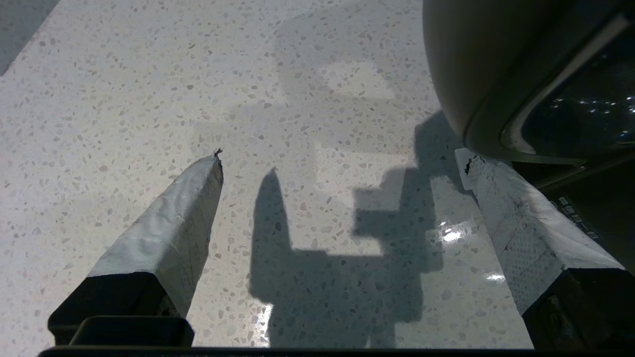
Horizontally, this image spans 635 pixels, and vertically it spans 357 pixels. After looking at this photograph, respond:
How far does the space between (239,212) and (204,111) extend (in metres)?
0.067

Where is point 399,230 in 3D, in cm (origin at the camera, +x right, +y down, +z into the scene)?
(4.3, 2.5, 16.7)

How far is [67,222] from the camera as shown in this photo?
0.180 meters

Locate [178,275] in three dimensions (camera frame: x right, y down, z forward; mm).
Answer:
(-37, 25, 85)

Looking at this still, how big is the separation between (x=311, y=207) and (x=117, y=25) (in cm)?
18.1

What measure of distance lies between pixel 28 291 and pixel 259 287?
12.5cm

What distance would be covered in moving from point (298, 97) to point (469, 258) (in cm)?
12.8

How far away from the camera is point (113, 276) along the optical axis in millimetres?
72

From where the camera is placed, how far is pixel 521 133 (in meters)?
0.085

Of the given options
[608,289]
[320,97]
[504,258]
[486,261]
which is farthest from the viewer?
[320,97]

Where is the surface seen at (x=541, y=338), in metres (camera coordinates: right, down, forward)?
(0.055, 0.039, 0.078)

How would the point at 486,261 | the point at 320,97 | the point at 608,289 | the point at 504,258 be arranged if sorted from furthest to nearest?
the point at 320,97 → the point at 486,261 → the point at 504,258 → the point at 608,289

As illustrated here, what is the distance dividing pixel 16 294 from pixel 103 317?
16.5cm

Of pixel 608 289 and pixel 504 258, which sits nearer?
pixel 608 289

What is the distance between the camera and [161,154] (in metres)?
0.187

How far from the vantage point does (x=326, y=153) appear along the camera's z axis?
7.13 inches

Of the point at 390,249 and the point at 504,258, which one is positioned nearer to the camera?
the point at 504,258

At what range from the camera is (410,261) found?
163 millimetres

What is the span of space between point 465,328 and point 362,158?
0.098 m

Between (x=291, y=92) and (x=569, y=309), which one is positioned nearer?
(x=569, y=309)

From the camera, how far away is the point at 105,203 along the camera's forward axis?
18.2cm

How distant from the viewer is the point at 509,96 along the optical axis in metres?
0.076

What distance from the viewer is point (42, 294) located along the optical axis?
170mm
